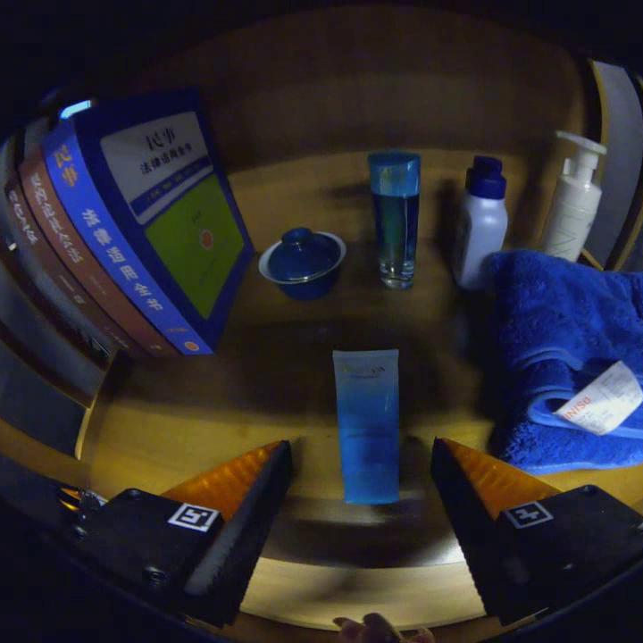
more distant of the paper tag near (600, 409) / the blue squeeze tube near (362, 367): blue squeeze tube
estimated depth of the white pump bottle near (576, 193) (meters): 0.161
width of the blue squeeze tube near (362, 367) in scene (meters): 0.038
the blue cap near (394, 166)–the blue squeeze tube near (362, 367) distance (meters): 0.160
